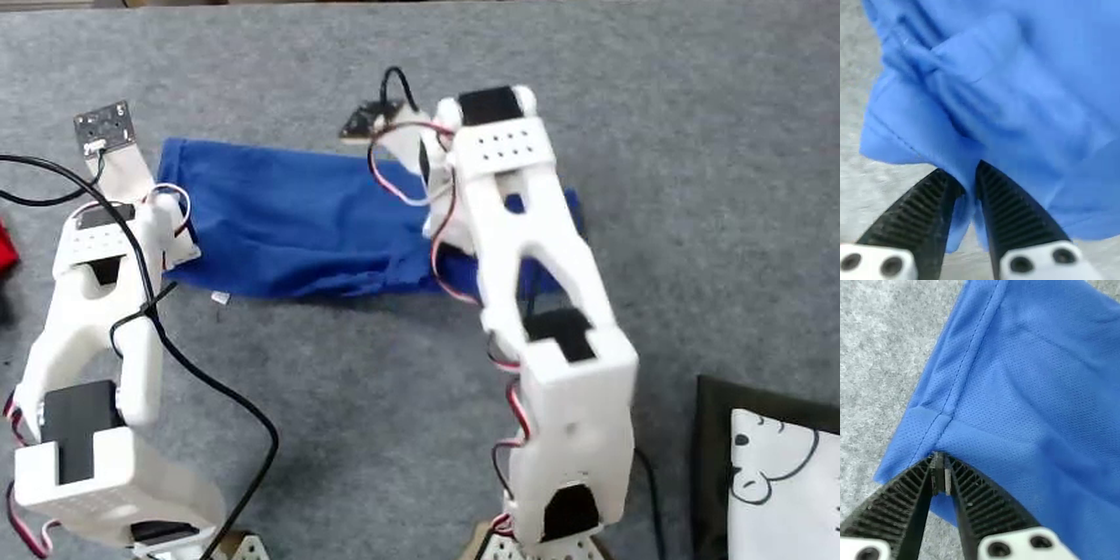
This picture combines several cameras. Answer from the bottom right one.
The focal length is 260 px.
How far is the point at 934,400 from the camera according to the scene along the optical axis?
0.429ft

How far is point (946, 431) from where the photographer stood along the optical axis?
0.131m

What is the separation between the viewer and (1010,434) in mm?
136

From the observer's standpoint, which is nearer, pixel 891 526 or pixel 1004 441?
pixel 891 526

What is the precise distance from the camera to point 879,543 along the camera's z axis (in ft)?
0.233

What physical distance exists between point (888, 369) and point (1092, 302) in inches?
4.13

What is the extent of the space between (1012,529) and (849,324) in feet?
0.408

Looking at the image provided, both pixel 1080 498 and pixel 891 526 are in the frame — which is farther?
pixel 1080 498

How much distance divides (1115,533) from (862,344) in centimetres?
16.6

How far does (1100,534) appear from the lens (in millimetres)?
147

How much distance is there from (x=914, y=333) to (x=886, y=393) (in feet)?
0.114

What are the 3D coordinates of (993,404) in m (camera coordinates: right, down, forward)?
(0.007, -0.008, 0.136)

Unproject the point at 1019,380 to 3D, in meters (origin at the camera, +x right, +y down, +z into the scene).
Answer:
(0.020, -0.020, 0.138)

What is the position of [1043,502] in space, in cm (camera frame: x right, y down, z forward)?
(3.2, 4.1, 13.7)

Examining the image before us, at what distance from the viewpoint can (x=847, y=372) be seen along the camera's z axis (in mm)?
134

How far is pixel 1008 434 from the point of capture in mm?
136

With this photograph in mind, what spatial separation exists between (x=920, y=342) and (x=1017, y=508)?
9.6 cm

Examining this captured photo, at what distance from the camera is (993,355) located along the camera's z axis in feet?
0.446

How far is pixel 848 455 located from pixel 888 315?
0.252ft

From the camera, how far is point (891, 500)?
0.091 meters
